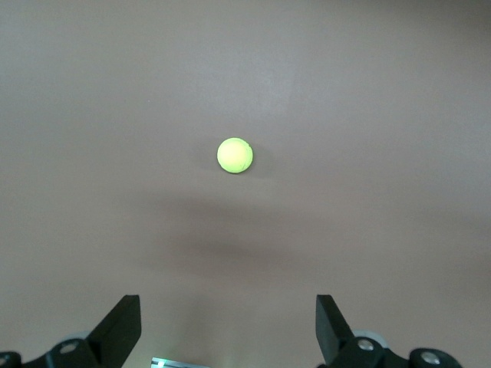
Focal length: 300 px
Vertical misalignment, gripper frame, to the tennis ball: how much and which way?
Up by 9 cm.
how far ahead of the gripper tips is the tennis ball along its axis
39 cm.
